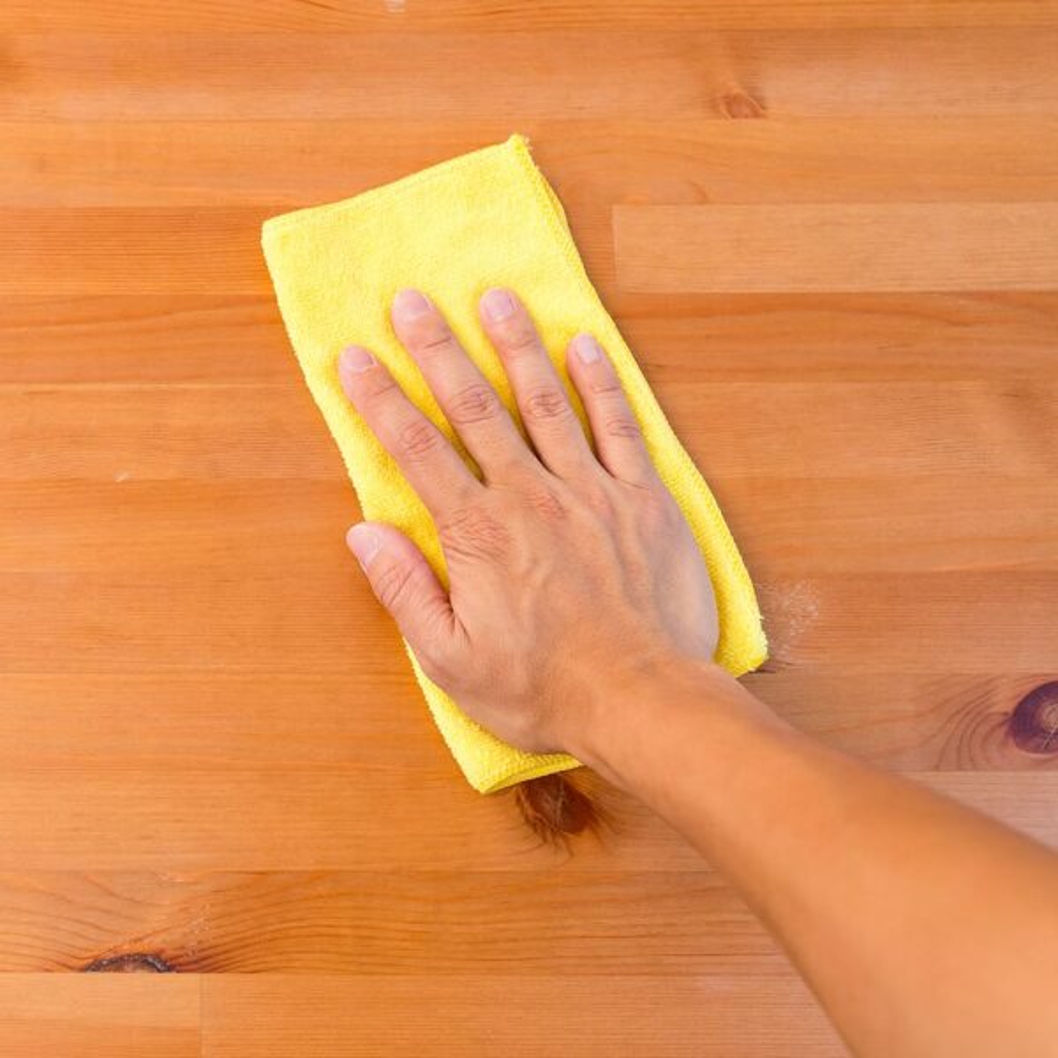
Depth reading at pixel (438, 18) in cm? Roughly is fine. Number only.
72
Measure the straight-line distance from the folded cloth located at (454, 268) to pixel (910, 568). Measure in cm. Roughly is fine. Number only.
23
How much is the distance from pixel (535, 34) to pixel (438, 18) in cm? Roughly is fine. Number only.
4
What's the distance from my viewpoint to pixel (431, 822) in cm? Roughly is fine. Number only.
68
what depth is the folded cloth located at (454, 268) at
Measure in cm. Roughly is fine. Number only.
70
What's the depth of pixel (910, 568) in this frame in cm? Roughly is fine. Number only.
69
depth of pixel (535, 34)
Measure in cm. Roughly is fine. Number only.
72
